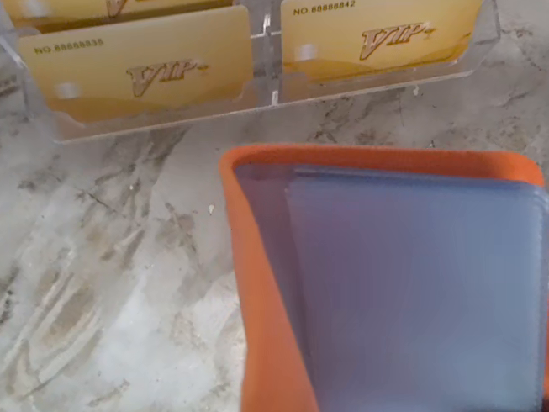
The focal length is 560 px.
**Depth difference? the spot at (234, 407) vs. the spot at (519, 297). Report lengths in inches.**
Approx. 5.3 inches

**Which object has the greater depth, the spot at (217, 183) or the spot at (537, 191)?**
The spot at (217, 183)

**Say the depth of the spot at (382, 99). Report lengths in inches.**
Approx. 10.4 inches

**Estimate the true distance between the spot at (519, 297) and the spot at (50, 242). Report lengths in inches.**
Approx. 7.9 inches

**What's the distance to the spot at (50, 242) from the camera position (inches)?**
Approx. 10.0 inches

